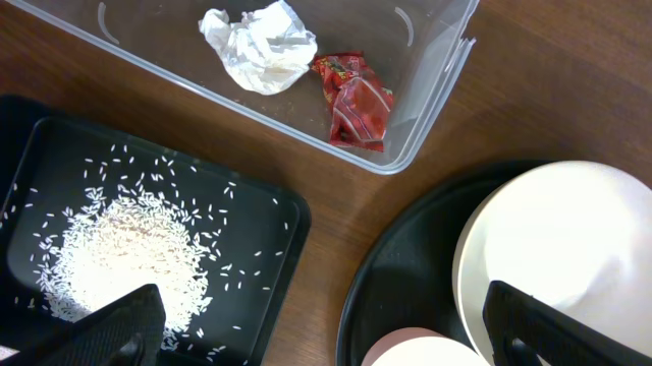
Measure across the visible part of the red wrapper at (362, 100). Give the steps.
Actual span ≈ 5.2 cm
Edges: (329, 109), (391, 93)
Span in pixels = √((391 − 329)² + (109 − 93)²) = 64 px
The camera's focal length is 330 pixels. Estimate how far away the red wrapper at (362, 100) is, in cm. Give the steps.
Distance = focal length × actual span / span in pixels = 330 × 5.2 / 64 = 26.8 cm
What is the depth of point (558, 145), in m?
0.33
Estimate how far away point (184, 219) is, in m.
0.30
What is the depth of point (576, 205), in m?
0.32
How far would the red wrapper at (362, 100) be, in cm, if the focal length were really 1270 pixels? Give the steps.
Distance = focal length × actual span / span in pixels = 1270 × 5.2 / 64 = 103.2 cm
